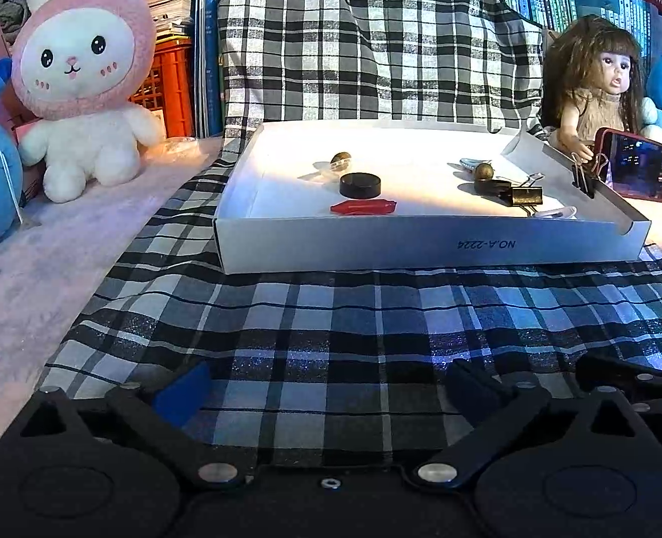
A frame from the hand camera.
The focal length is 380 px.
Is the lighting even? No, the back of the scene is brightly lit while the foreground is darker and bluish.
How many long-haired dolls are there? One doll
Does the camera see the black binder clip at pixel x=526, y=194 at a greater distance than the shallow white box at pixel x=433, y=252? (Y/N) Y
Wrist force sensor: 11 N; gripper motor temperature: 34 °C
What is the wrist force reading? 11 N
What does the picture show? A shallow white box of small items sits on a black and white plaid cloth, with toys around it and black gripper parts in front.
